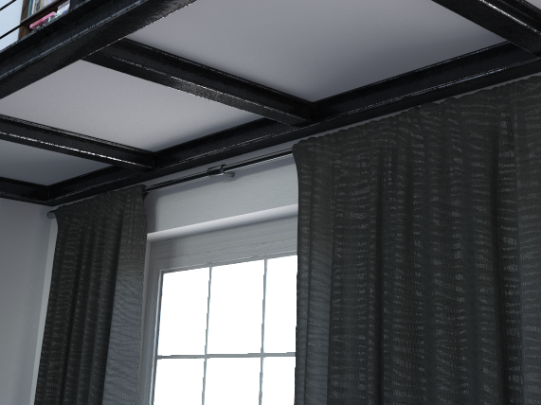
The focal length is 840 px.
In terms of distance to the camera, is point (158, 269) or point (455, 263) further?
point (158, 269)

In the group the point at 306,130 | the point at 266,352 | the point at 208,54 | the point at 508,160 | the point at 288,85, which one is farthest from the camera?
the point at 266,352

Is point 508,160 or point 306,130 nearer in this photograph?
point 508,160

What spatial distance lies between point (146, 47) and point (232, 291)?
1.19 meters

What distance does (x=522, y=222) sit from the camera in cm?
198

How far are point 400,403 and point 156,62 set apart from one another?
1.11 m

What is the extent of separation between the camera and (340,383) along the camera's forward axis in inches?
91.8

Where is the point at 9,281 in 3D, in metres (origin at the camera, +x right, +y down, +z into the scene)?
(-1.17, 0.35, 3.87)

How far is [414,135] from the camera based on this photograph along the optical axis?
7.57 ft

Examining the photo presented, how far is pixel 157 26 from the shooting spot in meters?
2.14

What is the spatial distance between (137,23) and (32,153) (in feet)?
5.32

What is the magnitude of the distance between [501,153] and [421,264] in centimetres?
37

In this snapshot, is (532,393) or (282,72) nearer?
(532,393)

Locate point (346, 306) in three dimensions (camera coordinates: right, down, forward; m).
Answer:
(0.21, 0.29, 2.38)

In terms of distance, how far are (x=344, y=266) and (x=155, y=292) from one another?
4.25 feet

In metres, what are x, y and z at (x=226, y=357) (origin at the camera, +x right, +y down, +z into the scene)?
(-0.15, 0.55, 3.10)

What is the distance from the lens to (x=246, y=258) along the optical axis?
3111 mm

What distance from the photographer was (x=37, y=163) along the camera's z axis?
3559mm

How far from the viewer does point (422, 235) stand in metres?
2.25

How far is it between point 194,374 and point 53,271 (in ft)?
2.77

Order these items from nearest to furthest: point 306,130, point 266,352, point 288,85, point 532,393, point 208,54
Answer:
point 532,393 < point 208,54 < point 288,85 < point 306,130 < point 266,352

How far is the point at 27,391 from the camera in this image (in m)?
3.87

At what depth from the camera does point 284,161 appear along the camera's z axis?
285 centimetres
